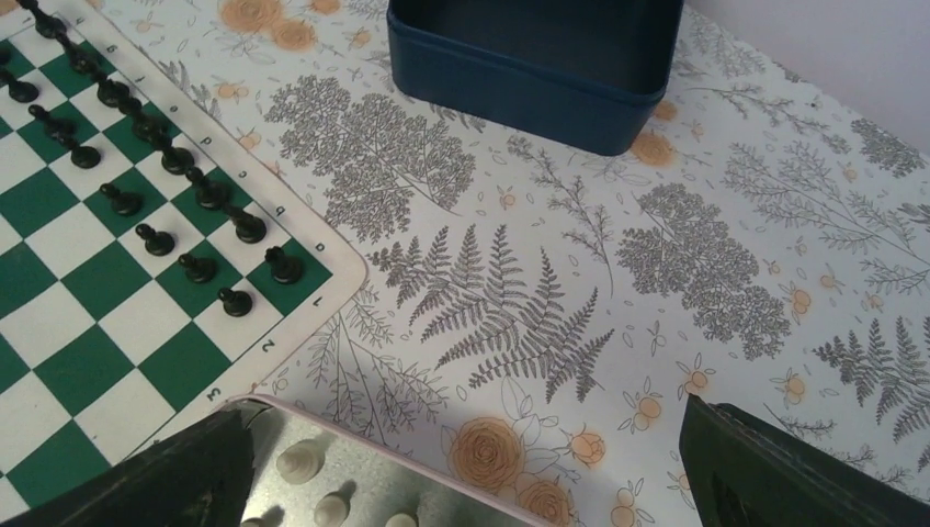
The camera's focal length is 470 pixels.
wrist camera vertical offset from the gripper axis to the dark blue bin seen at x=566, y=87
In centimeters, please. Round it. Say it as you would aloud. up five centimetres
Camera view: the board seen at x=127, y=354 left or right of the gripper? left
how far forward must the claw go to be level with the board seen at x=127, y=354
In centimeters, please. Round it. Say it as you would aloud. fourteen centimetres
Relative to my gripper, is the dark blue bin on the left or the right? right
